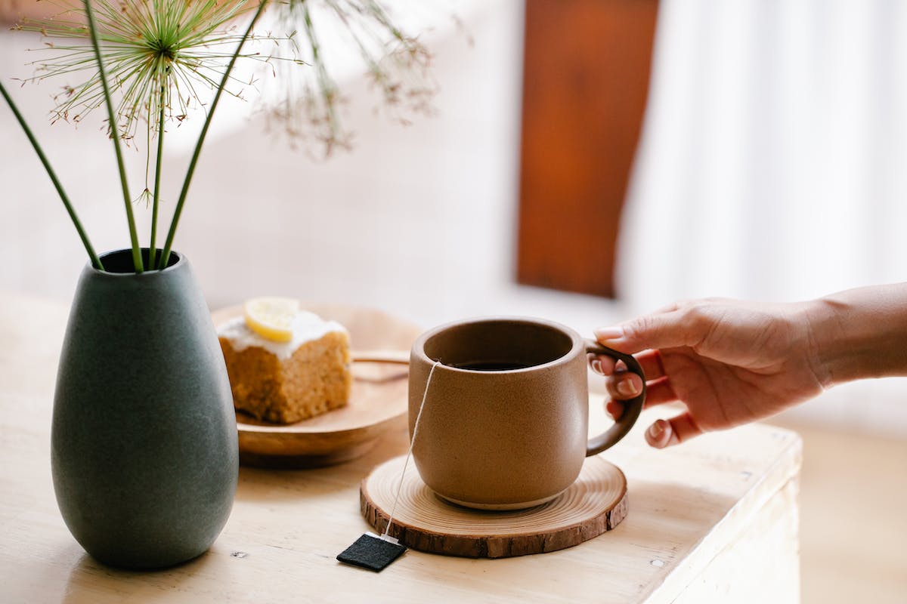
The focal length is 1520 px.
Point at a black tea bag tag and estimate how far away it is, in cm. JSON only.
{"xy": [372, 552], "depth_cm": 74.7}
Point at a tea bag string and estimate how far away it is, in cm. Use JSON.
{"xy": [410, 449], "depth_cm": 77.8}
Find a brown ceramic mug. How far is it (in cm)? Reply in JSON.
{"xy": [505, 409], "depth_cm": 73.2}
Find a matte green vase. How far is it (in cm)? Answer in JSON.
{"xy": [143, 418], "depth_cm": 69.5}
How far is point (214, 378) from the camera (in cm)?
71.7
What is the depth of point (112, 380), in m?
0.689
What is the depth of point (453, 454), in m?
0.746
